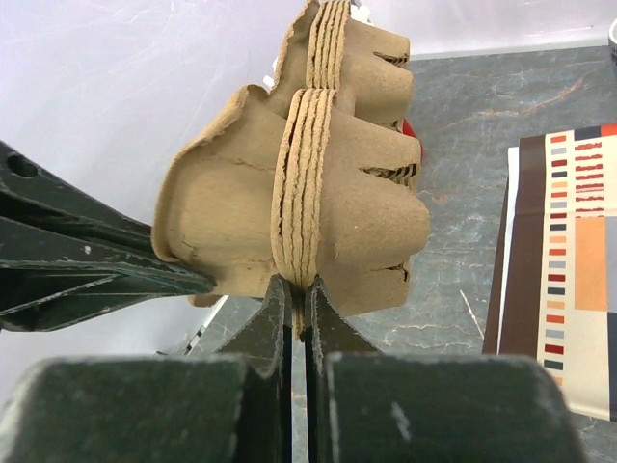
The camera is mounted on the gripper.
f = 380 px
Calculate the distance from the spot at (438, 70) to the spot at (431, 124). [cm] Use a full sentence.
As the crow flies, the spot at (438, 70) to the spot at (431, 124) is 12.8 centimeters.
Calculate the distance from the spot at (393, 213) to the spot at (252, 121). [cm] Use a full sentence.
As the crow flies, the spot at (393, 213) to the spot at (252, 121) is 6.7 centimeters.
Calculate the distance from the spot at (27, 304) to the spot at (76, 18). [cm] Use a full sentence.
As the crow flies, the spot at (27, 304) to the spot at (76, 18) is 49.3 centimeters.
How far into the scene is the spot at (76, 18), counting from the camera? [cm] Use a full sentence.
Looking through the camera, the spot at (76, 18) is about 48.3 centimeters away.
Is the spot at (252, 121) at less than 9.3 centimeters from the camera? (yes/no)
no
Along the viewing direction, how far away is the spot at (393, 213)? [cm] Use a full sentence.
Along the camera's viewing axis, the spot at (393, 213) is 14.0 centimeters out.
